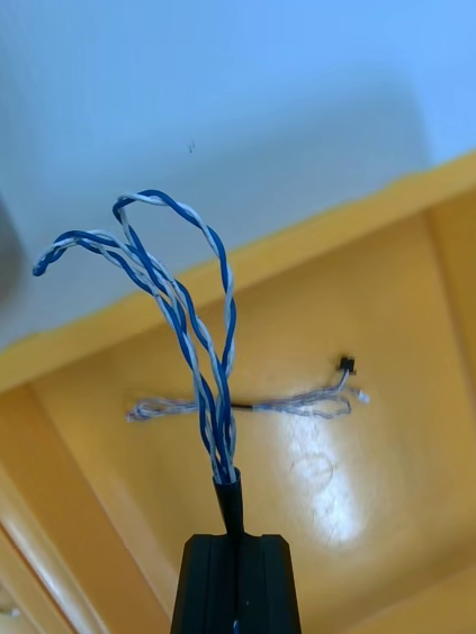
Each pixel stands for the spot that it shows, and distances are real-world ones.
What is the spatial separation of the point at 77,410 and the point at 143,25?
21.7cm

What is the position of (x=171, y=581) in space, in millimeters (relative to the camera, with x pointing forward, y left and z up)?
(302, 46, -185)

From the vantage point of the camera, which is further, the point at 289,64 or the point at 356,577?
the point at 356,577

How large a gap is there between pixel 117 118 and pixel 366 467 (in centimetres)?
27.6

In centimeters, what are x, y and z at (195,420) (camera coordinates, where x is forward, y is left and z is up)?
(28.1, 2.7, -6.6)

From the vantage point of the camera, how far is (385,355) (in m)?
0.30

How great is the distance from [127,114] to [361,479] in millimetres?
281

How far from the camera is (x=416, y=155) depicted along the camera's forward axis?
0.922ft

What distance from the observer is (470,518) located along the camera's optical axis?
34.4 centimetres

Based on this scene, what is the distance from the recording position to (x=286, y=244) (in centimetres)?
20.4

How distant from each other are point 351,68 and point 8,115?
19.2 cm

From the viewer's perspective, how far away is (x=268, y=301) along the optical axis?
0.28 m

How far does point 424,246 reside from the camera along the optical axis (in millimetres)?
291

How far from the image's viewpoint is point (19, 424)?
9.03 inches

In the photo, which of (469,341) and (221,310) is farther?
(469,341)

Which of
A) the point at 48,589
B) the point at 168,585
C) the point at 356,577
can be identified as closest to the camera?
the point at 48,589

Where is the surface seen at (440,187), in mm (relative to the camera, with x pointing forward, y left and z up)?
(211, -96, 61)

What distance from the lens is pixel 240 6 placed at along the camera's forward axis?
24.3 cm

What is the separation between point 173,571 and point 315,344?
7.31 inches

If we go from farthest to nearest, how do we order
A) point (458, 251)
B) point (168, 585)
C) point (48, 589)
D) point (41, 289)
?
point (168, 585) → point (458, 251) → point (41, 289) → point (48, 589)

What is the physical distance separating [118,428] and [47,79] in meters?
0.20

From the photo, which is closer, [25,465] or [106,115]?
[25,465]

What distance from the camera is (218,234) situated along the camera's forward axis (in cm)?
26.4
